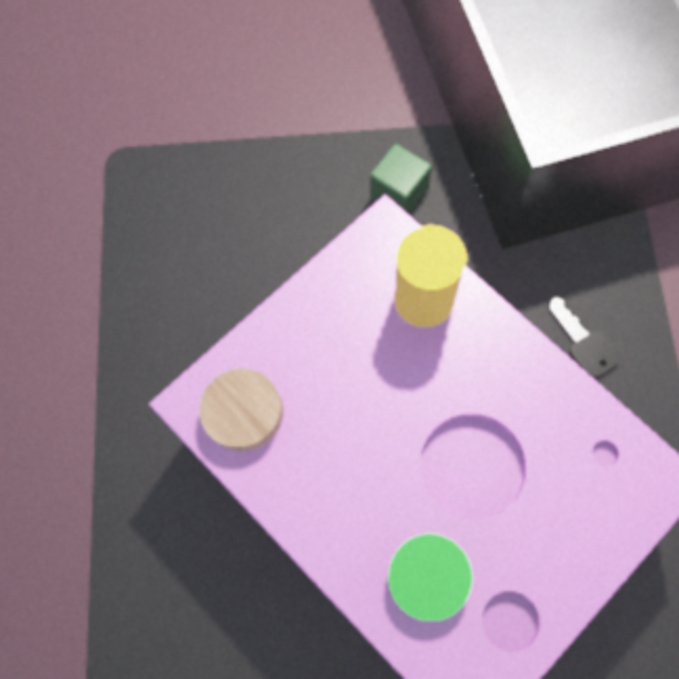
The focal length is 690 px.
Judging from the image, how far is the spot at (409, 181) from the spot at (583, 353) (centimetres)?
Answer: 13
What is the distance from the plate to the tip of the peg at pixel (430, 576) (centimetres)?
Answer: 1
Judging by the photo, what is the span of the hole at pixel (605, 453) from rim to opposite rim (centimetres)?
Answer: 1
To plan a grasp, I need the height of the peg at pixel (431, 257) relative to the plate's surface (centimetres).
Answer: 4
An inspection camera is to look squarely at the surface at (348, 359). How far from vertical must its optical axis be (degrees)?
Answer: 0
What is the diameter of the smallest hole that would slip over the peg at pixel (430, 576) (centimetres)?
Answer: 3
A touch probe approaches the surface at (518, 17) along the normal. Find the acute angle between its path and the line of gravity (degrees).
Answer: 0
